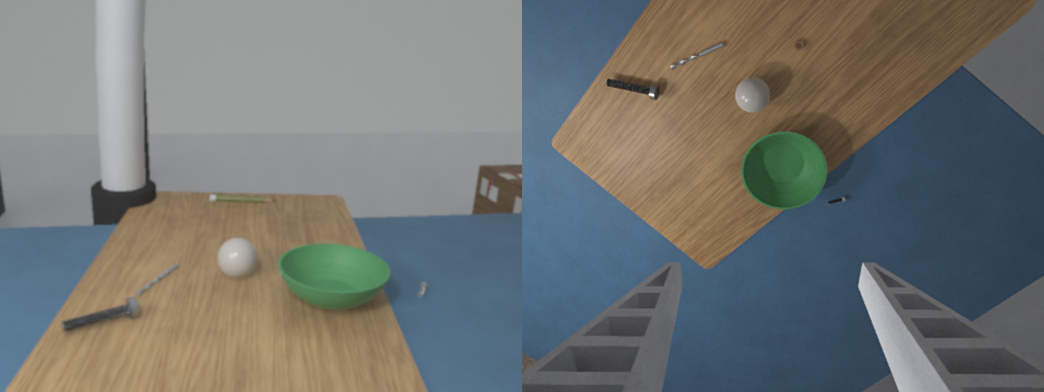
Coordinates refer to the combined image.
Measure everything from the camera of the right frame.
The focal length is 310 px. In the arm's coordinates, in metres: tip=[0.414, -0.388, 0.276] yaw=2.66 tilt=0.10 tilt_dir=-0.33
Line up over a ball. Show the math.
Ball: at (752, 94)
Where the gripper would land: (773, 99)
Gap right in the picture ≈ -0.023 m
Gap up in the picture ≈ 0.013 m
Picture right, in the arm's axes = (cos(yaw), sin(yaw)) = (cos(2.66), sin(2.66)) = (-0.886, 0.463)
Picture up, in the arm's axes = (-sin(yaw), cos(yaw)) = (-0.463, -0.886)
Move = gap right × picture right + gap up × picture up = -0.023 × (-0.886, 0.463) + 0.013 × (-0.463, -0.886) = (0.014, -0.022) m
Goal = tip + move = (0.414, -0.388) + (0.014, -0.022) = (0.428, -0.410) m
Length of the move = √(0.014² + (-0.022)²) = 0.026 m
Lined up to begin with (within 0.02 m)? 0.026 ≥ 0.02, so no
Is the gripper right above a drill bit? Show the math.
Drill bit: at (699, 55)
Where the gripper would land: (773, 99)
Gap right in the picture ≈ -0.088 m
Gap up in the picture ≈ 0.051 m
Picture right, in the arm's axes = (cos(yaw), sin(yaw)) = (cos(2.66), sin(2.66)) = (-0.886, 0.463)
Picture up, in the arm's axes = (-sin(yaw), cos(yaw)) = (-0.463, -0.886)
Move = gap right × picture right + gap up × picture up = -0.088 × (-0.886, 0.463) + 0.051 × (-0.463, -0.886) = (0.054, -0.086) m
Goal = tip + move = (0.414, -0.388) + (0.054, -0.086) = (0.468, -0.474) m
Length of the move = √(0.054² + (-0.086)²) = 0.102 m
Lined up (within 0.02 m)? 0.102 ≥ 0.02, so no
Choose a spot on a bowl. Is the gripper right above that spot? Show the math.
Bowl: at (784, 170)
Where the gripper would land: (773, 99)
Gap right in the picture ≈ 0.018 m
Gap up in the picture ≈ -0.092 m
Picture right, in the arm's axes = (cos(yaw), sin(yaw)) = (cos(2.66), sin(2.66)) = (-0.886, 0.463)
Picture up, in the arm's axes = (-sin(yaw), cos(yaw)) = (-0.463, -0.886)
Move = gap right × picture right + gap up × picture up = 0.018 × (-0.886, 0.463) + (-0.092) × (-0.463, -0.886) = (0.027, 0.090) m
Goal = tip + move = (0.414, -0.388) + (0.027, 0.090) = (0.441, -0.298) m
Length of the move = √(0.027² + 0.090²) = 0.094 m
Lined up (within 0.02 m)? 0.094 ≥ 0.02, so no
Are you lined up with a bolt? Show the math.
Bolt: at (635, 88)
Where the gripper would land: (773, 99)
Gap right in the picture ≈ -0.167 m
Gap up in the picture ≈ 0.014 m
Picture right, in the arm's axes = (cos(yaw), sin(yaw)) = (cos(2.66), sin(2.66)) = (-0.886, 0.463)
Picture up, in the arm's axes = (-sin(yaw), cos(yaw)) = (-0.463, -0.886)
Move = gap right × picture right + gap up × picture up = -0.167 × (-0.886, 0.463) + 0.014 × (-0.463, -0.886) = (0.141, -0.090) m
Goal = tip + move = (0.414, -0.388) + (0.141, -0.090) = (0.555, -0.478) m
Length of the move = √(0.141² + (-0.090)²) = 0.167 m
Lined up (within 0.02 m)? 0.167 ≥ 0.02, so no
